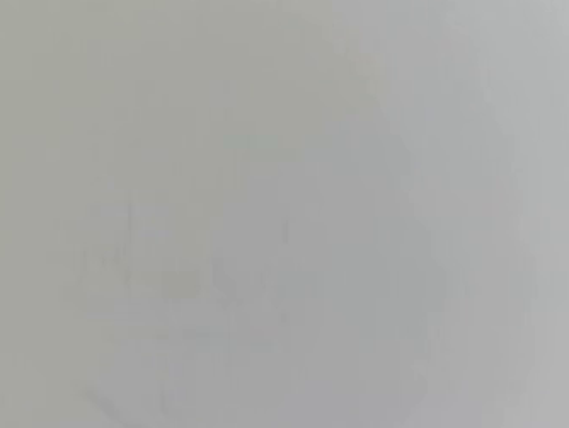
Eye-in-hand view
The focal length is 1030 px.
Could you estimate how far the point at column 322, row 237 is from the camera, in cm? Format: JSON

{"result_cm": 55.3}

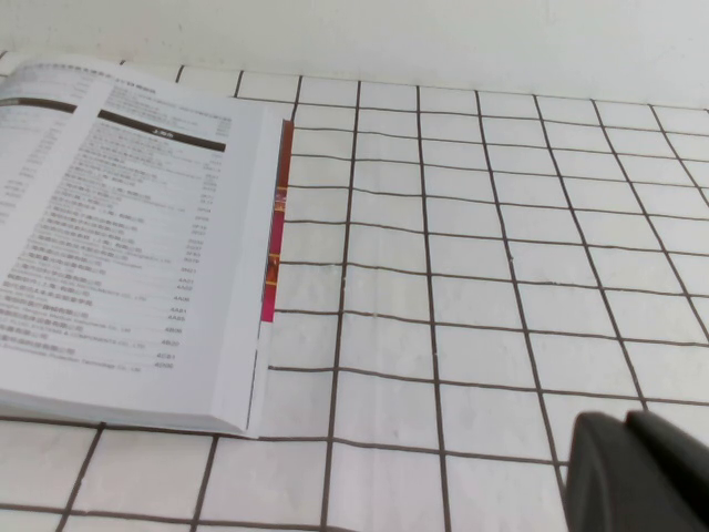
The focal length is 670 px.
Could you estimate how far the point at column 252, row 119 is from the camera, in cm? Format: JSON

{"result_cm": 47.9}

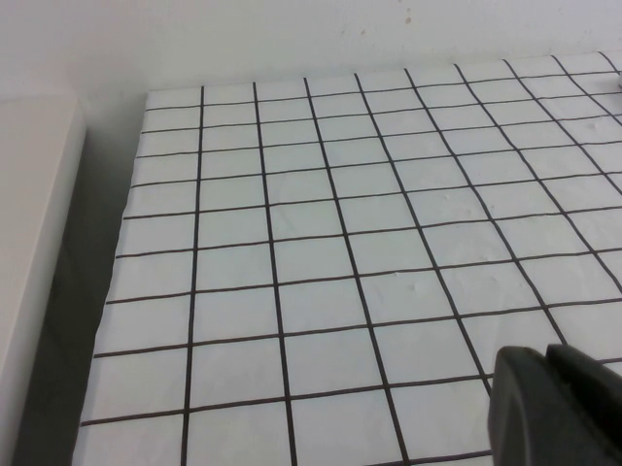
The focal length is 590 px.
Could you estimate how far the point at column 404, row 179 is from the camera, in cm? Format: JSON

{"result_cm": 44.6}

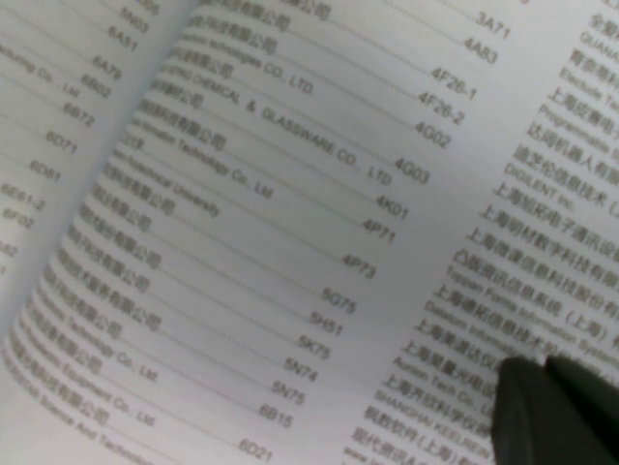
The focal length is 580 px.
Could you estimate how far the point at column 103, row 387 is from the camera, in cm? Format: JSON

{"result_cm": 13.2}

